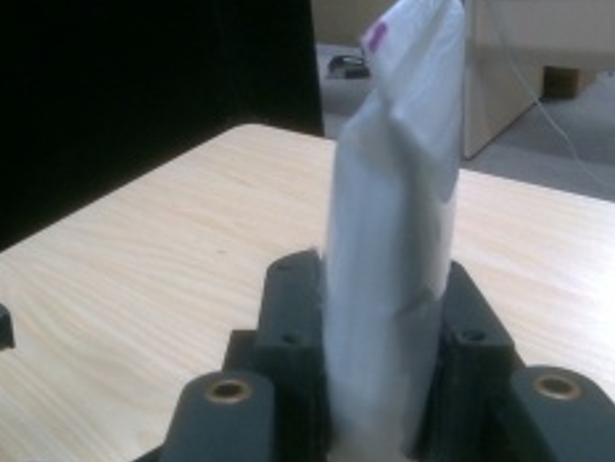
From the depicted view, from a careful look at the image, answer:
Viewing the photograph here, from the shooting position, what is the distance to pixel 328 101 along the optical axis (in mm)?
2471

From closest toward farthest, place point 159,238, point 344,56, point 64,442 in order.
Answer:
point 64,442 < point 159,238 < point 344,56

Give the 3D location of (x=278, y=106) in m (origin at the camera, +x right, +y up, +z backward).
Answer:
(-0.080, 0.342, -1.611)

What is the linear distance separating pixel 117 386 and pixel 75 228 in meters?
0.228

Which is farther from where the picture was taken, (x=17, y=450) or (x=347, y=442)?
(x=17, y=450)

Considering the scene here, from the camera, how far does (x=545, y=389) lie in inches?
2.76

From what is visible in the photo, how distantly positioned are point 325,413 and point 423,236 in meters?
0.030

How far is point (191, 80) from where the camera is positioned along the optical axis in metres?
1.511

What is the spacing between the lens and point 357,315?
0.242 ft

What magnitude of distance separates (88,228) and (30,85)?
2.483 ft

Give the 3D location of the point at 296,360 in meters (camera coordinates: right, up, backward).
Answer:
(-0.001, -0.017, -0.076)

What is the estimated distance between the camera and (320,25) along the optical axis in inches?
78.33

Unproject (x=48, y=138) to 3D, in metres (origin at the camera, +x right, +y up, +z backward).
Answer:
(-0.538, 0.191, -1.200)

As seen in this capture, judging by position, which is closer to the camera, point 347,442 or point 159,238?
point 347,442

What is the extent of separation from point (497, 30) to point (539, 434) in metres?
1.710

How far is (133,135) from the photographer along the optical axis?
1.390m

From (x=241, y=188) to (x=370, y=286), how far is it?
48.9 centimetres

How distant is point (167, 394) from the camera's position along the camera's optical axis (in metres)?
0.344

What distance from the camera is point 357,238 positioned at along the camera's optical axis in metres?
0.071

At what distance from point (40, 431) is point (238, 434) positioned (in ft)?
1.071

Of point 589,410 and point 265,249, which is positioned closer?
point 589,410

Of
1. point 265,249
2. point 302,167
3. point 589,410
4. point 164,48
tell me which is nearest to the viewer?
point 589,410

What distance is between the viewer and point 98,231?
52.6 cm
